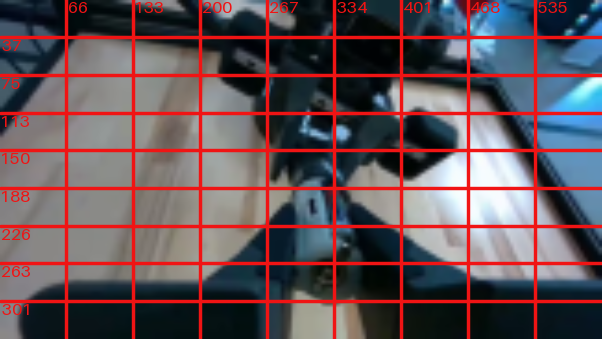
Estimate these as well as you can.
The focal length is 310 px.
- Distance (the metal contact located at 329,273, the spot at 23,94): 0.48m
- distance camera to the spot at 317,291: 0.08m
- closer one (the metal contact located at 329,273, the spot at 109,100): the metal contact located at 329,273
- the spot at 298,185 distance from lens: 0.12m
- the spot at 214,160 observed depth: 0.38m
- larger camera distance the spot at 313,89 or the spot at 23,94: the spot at 23,94
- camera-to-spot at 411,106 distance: 0.51m
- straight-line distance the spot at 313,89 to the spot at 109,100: 0.33m
